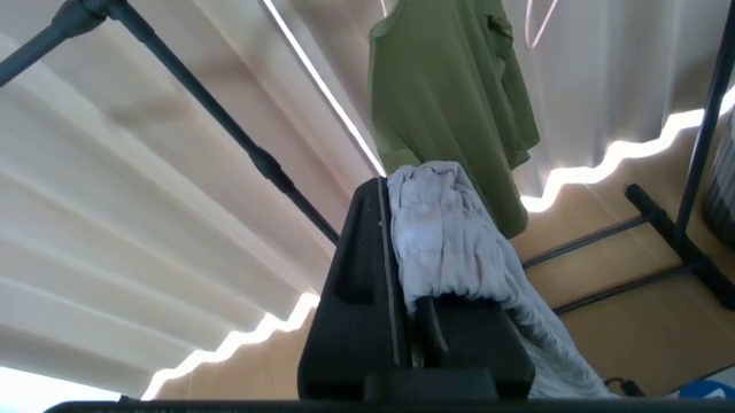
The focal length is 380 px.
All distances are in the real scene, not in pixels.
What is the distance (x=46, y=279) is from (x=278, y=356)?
73.1cm

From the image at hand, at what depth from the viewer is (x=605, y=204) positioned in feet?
3.685

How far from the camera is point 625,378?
891mm

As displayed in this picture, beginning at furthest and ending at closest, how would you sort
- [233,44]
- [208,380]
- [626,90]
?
[208,380], [626,90], [233,44]

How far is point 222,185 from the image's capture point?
0.918 meters

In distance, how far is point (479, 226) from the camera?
0.094 metres

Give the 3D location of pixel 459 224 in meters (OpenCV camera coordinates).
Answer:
(0.024, 0.004, 0.093)

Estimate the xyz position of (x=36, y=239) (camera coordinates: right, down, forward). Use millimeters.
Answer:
(-812, 80, 933)

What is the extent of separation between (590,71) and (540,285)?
23.27 inches

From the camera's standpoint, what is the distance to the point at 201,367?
147.0 cm

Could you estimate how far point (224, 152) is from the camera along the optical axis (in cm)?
85.2

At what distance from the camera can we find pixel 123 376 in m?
1.474

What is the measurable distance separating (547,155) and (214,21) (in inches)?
33.98

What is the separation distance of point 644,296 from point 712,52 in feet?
1.953

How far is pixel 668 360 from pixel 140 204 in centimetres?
132.0

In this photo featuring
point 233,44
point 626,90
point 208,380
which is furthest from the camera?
point 208,380

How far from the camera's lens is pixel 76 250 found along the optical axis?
97.9 cm

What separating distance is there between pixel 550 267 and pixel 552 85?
1.755 feet

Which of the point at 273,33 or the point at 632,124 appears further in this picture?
the point at 632,124

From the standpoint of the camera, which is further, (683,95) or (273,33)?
(683,95)

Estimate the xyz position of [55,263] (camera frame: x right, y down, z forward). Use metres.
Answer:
(-0.812, 0.149, 0.993)

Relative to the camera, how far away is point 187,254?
1.070 meters

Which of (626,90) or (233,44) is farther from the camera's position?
(626,90)
